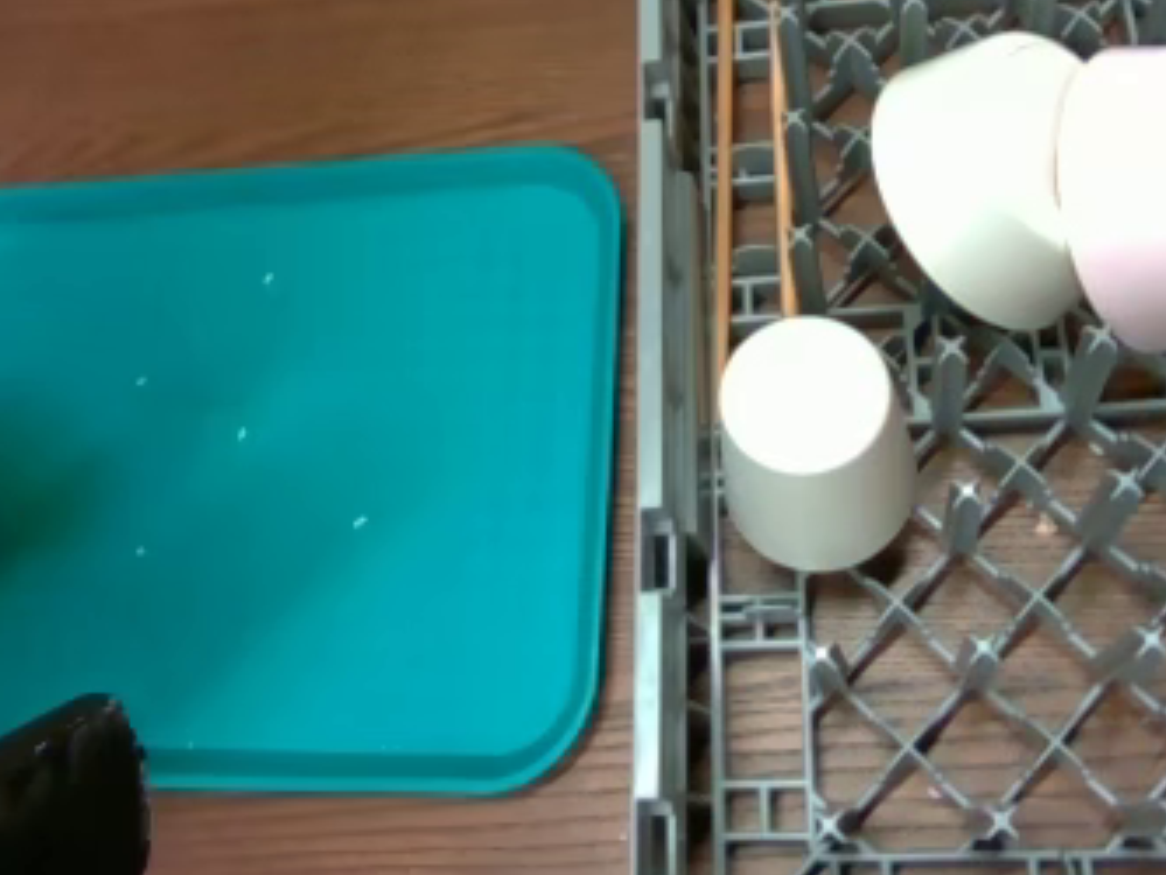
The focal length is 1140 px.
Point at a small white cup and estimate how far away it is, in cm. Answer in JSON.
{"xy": [817, 453], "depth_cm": 36.5}
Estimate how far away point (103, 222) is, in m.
0.618
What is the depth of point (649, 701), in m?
0.368
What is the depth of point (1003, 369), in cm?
48.2
